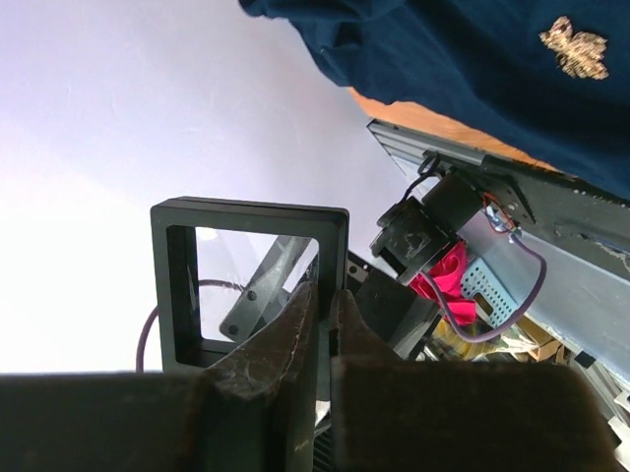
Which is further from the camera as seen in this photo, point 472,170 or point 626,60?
point 472,170

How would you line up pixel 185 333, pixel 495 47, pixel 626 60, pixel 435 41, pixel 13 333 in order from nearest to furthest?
pixel 185 333, pixel 626 60, pixel 495 47, pixel 435 41, pixel 13 333

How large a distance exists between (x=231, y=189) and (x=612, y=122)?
24.68 inches

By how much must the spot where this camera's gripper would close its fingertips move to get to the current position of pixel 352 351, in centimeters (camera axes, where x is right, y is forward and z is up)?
(0.2, -6.9, -0.5)

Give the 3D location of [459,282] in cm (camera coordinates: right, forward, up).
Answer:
(28.4, 80.9, -9.2)

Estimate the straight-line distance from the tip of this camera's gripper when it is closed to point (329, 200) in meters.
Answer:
0.675

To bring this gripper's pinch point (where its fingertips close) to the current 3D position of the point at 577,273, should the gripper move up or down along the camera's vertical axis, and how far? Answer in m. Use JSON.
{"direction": "down", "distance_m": 0.028}

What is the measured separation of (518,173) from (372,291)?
0.722ft

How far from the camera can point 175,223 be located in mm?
153

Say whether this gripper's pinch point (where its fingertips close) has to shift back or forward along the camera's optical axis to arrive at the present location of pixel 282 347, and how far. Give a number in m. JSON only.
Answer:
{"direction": "back", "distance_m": 0.065}

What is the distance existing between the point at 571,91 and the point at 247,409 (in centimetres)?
27.8

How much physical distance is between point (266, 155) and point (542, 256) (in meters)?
0.478

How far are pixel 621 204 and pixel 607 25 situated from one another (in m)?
0.166

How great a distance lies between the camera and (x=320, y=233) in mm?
137

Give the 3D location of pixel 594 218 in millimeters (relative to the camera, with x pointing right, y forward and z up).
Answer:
(247, 354, 15)

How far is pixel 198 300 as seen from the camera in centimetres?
17.0

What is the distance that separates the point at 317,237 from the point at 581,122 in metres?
0.192

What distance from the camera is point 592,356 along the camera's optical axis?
0.723 m

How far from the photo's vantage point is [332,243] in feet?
0.447

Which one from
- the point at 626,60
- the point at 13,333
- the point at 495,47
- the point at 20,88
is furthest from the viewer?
the point at 13,333

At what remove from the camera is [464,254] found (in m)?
0.803

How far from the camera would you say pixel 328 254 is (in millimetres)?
137

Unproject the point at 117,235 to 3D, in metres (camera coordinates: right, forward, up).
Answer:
(-0.335, 0.745, 0.001)

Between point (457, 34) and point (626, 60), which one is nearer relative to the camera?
point (626, 60)

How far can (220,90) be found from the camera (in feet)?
2.310

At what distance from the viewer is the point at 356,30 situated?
455 mm

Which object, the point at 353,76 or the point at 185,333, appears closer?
the point at 185,333
